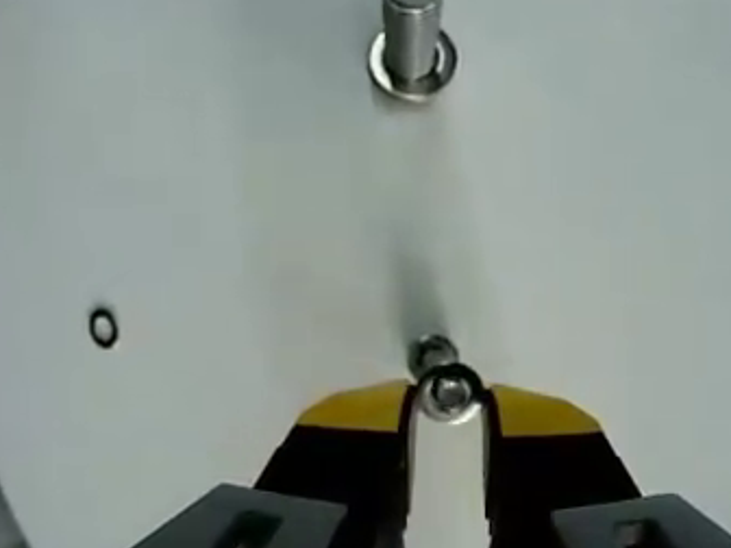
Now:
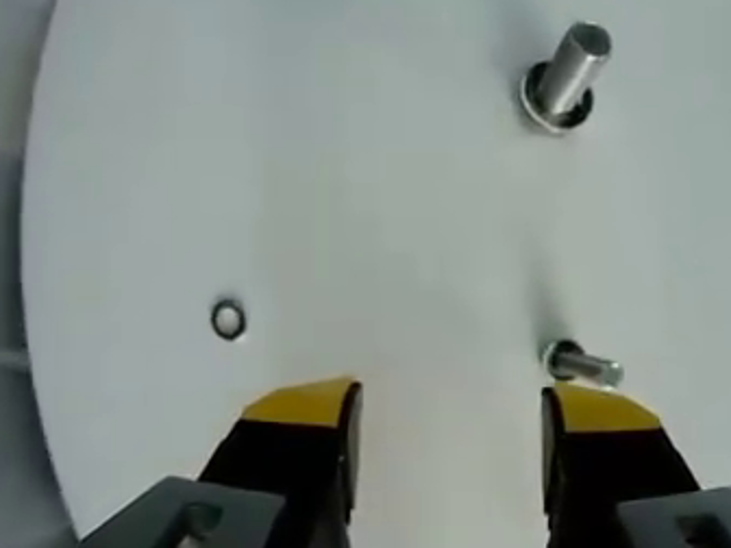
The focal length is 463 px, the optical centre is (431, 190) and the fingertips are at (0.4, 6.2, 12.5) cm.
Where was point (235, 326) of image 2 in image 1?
[110, 334]
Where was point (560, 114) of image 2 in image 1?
[418, 79]
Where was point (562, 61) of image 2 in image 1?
[391, 21]
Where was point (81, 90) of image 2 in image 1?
out of view
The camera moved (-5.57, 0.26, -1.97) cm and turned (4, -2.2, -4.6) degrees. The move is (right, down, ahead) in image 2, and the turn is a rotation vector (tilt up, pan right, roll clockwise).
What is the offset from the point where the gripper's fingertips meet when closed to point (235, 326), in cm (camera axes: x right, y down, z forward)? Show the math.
Match in image 1: (110, 334)
Lens distortion: too large to triangulate
Depth ~ 19.0 cm
Right of the camera ~ -8.8 cm
Down from the camera ~ 6.2 cm
Offset = (right, down, depth) - fingertips = (-8.8, 6.2, 19.0) - (0.4, 6.2, 12.5) = (-9.2, 0.0, 6.5) cm
Between the fingers? no
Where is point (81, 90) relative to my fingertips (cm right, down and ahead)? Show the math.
Match in image 1: out of view, so can't triangulate
Depth ~ 21.7 cm
Right of the camera ~ -21.2 cm
Down from the camera ~ -6.1 cm
Offset = (right, down, depth) - fingertips = (-21.2, -6.1, 21.7) - (0.4, 6.2, 12.5) = (-21.6, -12.3, 9.2) cm
Between the fingers? no
